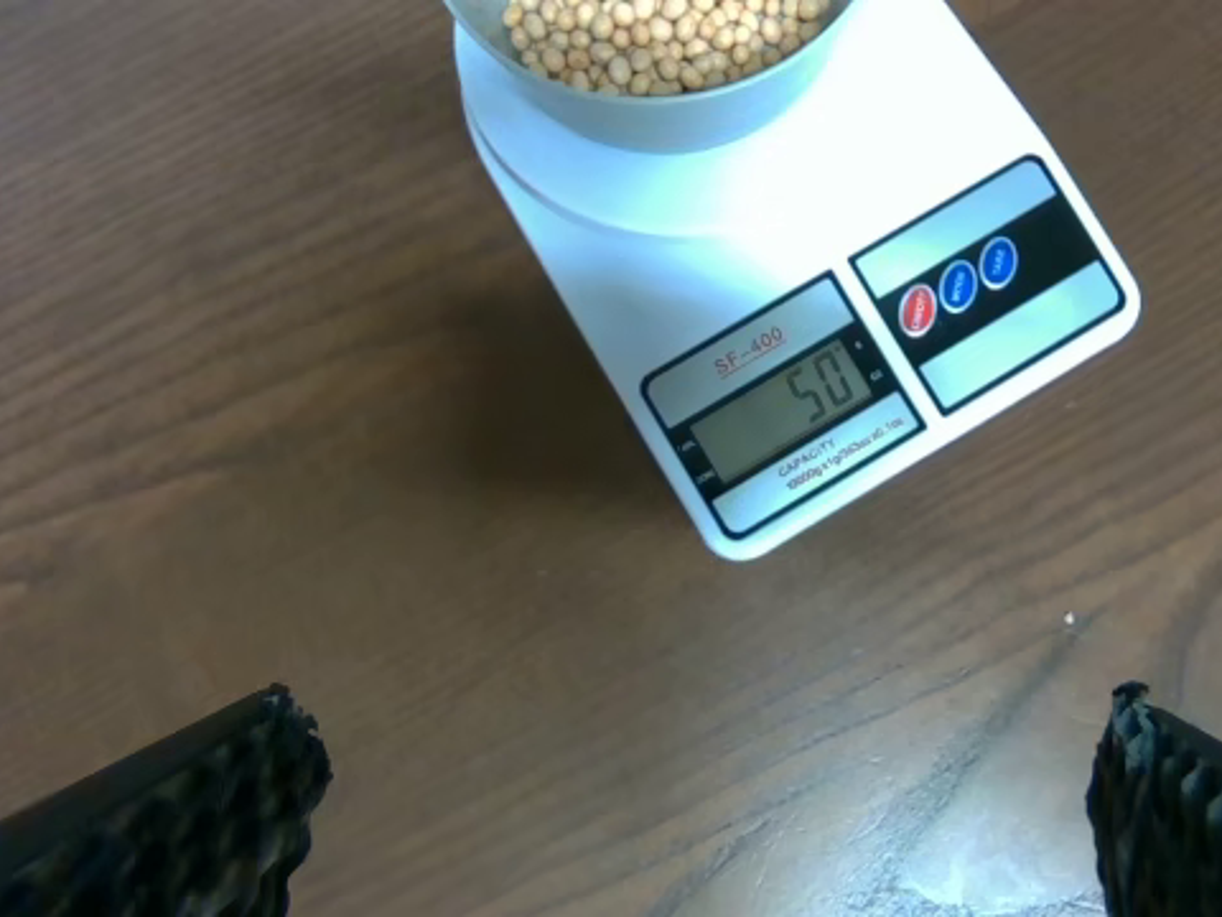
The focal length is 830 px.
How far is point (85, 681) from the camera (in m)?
0.26
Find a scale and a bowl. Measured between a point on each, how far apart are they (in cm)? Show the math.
Scale: at (838, 278), depth: about 24.7 cm
Bowl: at (686, 123), depth: about 20.6 cm
Gap in the image plane: about 5.4 cm
Depth gap = 24.7 - 20.6 = 4.1 cm
Total distance = sqrt(gap in the image plane^2 + depth gap^2) = sqrt(5.4^2 + 4.1^2) = 6.8 cm
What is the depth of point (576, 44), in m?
0.23
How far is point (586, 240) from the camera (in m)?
0.25
